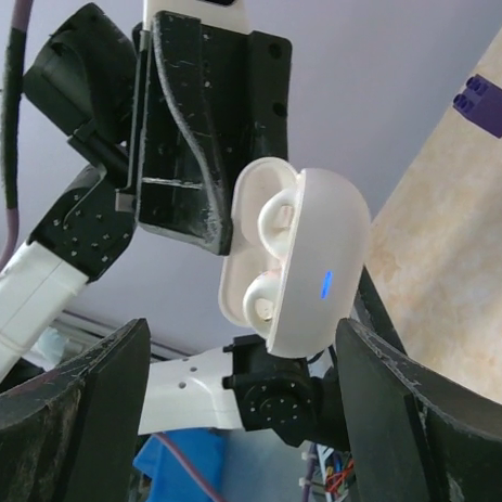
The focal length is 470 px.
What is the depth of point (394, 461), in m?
0.09
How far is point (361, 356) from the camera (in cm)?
11.8
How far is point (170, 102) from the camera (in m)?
0.20
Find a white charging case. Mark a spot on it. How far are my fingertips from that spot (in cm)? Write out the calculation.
Where the fingertips would meet: pixel (243, 328), depth ≈ 14.9 cm
White charging case: pixel (331, 221), depth ≈ 14.3 cm
Ahead = object depth - fingertip depth = 14.3 - 14.9 = -0.6 cm
Right of the fingertips ≈ 2.7 cm
Down from the fingertips ≈ -3.3 cm
Total distance = √(ahead² + right² + down²) = √((-0.6)² + 2.7² + (-3.3)²) = 4.3 cm
